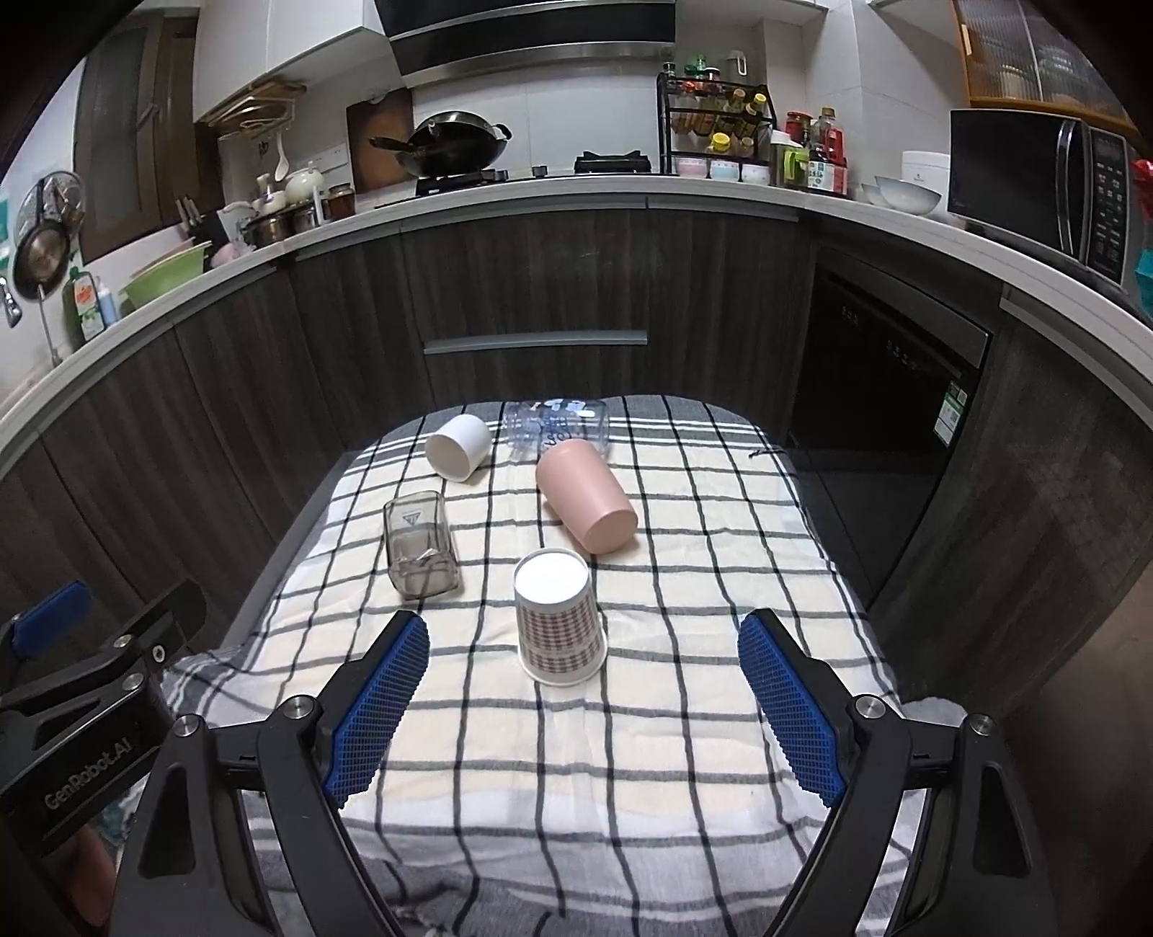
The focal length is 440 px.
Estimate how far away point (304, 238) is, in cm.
86.3
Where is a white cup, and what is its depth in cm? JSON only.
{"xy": [459, 447], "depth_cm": 49.8}
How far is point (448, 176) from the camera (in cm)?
101.4
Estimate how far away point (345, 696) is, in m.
0.073
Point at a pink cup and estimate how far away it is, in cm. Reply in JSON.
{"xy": [588, 498], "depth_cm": 41.7}
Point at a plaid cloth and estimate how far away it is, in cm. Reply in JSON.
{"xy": [684, 721], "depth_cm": 29.3}
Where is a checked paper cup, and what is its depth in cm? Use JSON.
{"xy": [557, 623], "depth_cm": 28.6}
